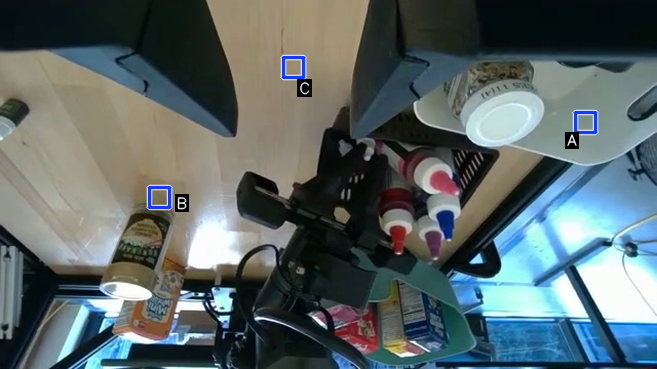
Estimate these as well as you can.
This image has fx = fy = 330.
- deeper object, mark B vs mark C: Mark B
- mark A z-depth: 29.3 cm
